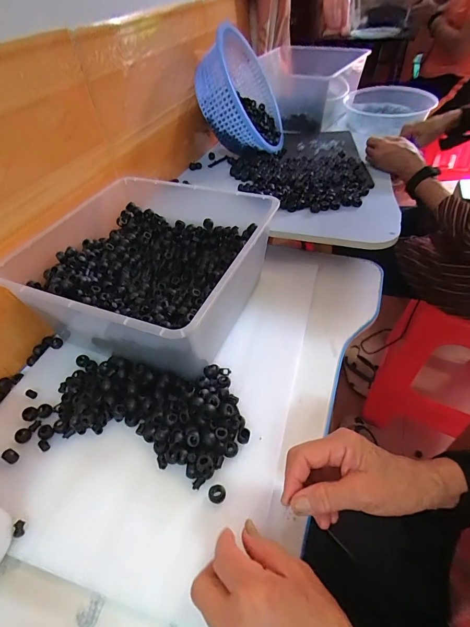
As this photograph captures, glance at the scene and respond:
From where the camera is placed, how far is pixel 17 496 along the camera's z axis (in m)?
0.37

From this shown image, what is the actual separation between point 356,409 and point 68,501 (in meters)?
0.96

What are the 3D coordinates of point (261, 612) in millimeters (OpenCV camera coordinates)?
(17, 195, 221)

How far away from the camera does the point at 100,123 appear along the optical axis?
568 millimetres

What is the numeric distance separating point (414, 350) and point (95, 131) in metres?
0.90

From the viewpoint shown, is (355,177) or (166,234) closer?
(166,234)

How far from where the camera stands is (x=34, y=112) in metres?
0.47

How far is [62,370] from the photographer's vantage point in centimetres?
48.1

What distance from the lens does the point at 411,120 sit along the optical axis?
849 mm

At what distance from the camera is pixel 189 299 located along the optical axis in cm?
50.2

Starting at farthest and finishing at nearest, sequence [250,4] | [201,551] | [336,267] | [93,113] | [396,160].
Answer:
[250,4] > [396,160] > [336,267] > [93,113] > [201,551]

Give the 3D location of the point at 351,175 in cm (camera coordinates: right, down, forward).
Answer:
(24.3, -28.9, 71.0)

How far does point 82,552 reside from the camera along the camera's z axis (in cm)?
33.6

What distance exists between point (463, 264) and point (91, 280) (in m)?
0.71

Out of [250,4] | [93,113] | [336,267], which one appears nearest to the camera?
[93,113]

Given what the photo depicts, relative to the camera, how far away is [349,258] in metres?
0.64

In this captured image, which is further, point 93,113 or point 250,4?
point 250,4

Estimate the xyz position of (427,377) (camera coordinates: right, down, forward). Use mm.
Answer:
(651, 217, 1148)

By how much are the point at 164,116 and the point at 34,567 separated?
914mm

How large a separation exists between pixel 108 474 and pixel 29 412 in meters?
0.14

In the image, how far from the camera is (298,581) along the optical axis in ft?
0.81

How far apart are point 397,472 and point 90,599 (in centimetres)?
30.2

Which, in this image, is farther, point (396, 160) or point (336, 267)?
point (396, 160)
